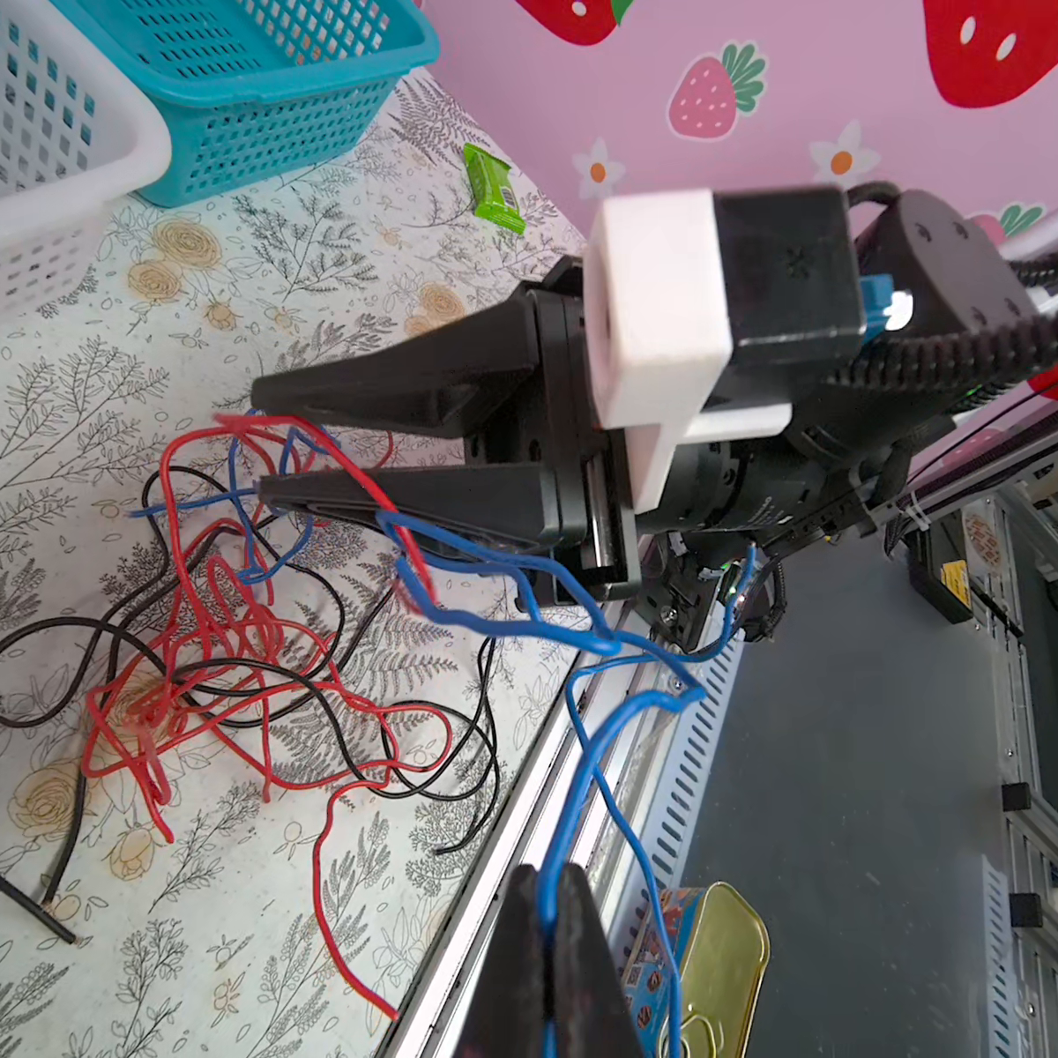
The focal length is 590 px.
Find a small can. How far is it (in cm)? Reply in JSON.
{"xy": [718, 938], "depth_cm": 34.1}
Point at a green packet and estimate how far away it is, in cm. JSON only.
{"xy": [489, 174], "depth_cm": 56.5}
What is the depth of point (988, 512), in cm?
91.4
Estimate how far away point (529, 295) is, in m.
0.186
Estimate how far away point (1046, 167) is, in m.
0.498
